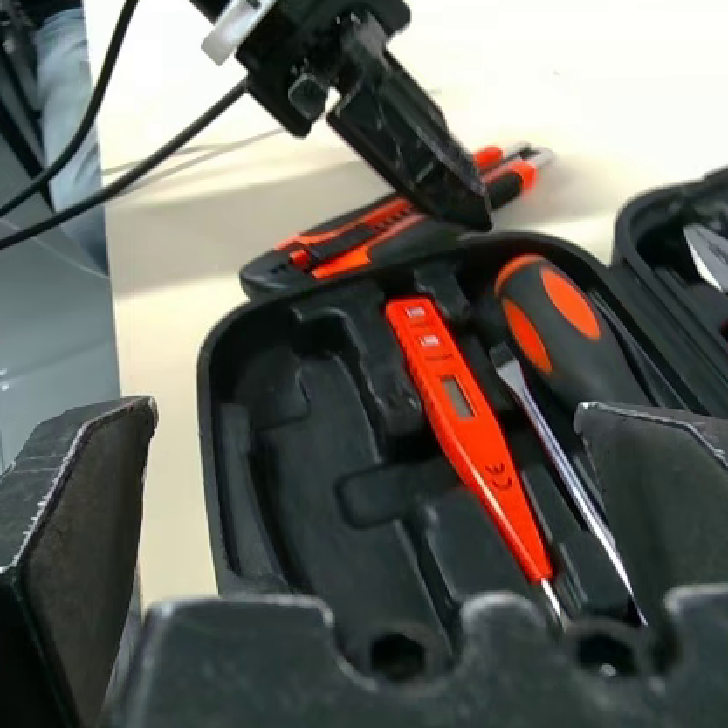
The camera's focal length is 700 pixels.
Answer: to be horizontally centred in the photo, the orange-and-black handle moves left.
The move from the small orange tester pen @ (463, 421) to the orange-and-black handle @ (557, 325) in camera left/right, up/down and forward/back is 31 millimetres to the right, 29 millimetres up and 9 millimetres forward.
